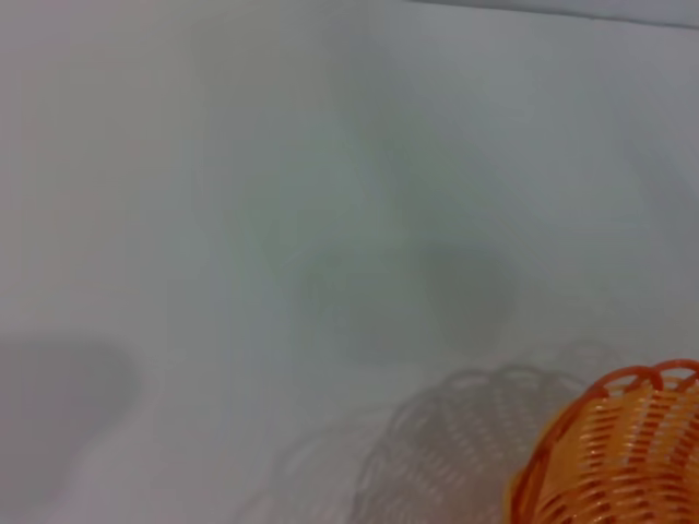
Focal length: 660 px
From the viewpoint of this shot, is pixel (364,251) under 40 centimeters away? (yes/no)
Yes
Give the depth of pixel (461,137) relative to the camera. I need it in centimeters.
Approx. 34.6 centimeters
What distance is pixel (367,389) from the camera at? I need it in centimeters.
Approx. 25.4 centimeters
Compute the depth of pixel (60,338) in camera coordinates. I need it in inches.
Approx. 8.2 inches
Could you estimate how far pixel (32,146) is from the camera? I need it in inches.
Approx. 9.2 inches
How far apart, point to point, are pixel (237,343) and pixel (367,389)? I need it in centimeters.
Approx. 5.4 centimeters
